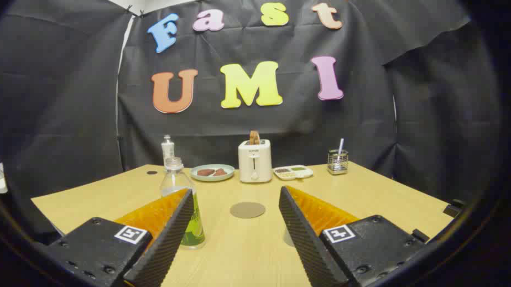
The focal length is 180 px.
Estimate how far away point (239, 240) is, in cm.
26.9
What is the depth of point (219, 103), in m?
0.998
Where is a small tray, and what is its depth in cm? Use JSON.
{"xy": [293, 172], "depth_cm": 68.2}
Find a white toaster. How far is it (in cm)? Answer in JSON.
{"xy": [255, 160], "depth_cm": 63.8}
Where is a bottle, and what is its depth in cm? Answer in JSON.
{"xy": [195, 231], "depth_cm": 23.3}
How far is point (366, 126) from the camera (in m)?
0.857
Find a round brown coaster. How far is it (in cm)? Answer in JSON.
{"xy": [248, 209], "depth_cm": 41.2}
